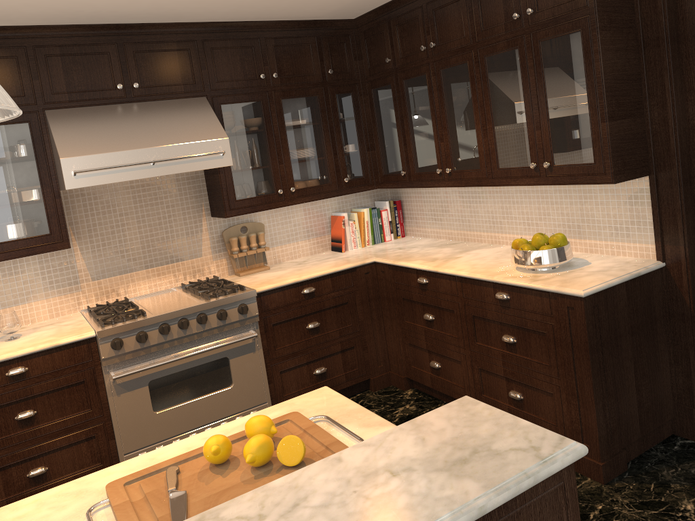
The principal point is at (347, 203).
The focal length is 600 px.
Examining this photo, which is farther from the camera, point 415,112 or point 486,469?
point 415,112

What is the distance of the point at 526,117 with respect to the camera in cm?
317

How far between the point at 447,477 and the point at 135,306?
2.86m

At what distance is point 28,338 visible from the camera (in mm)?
3232

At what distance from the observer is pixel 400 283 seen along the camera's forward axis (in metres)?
3.91

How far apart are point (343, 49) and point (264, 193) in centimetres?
121

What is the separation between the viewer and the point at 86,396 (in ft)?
10.5

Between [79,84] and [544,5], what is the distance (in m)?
2.58

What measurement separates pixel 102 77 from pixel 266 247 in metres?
1.53

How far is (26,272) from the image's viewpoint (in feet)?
11.7

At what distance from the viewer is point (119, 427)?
10.7ft

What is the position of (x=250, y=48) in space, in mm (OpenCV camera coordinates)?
(-646, -1031, 3974)

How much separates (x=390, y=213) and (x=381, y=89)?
3.32 feet

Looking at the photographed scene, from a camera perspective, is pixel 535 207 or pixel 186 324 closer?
pixel 186 324

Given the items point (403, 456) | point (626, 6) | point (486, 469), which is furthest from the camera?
point (626, 6)

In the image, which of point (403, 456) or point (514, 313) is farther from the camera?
point (514, 313)

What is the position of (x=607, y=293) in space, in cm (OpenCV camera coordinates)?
(120, 41, 276)

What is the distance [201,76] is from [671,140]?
2.69 meters

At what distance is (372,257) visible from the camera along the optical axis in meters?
4.12

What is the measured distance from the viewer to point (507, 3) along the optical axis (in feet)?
10.3

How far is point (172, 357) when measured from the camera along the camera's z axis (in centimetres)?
340

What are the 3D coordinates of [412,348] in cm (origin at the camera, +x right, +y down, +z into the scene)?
(43, 95, 394)

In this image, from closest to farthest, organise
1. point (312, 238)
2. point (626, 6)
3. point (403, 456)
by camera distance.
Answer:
point (403, 456), point (626, 6), point (312, 238)
